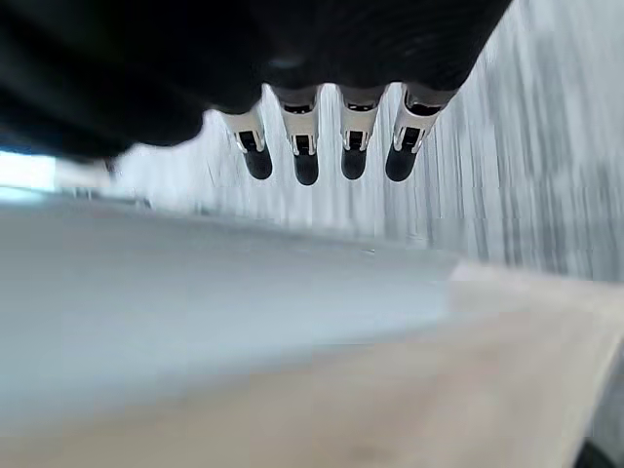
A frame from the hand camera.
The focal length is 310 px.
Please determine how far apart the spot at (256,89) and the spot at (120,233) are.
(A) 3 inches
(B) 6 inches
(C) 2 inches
(B) 6 inches
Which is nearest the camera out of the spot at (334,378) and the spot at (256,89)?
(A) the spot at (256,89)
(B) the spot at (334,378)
(A) the spot at (256,89)
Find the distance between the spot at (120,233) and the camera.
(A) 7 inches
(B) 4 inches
(A) 7 inches
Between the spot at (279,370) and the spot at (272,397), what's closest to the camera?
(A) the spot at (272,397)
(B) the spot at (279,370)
(B) the spot at (279,370)
